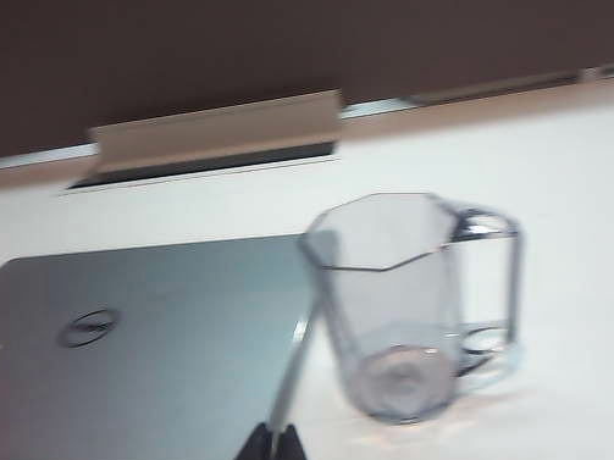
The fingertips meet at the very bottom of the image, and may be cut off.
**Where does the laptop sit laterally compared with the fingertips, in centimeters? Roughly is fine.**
left 12

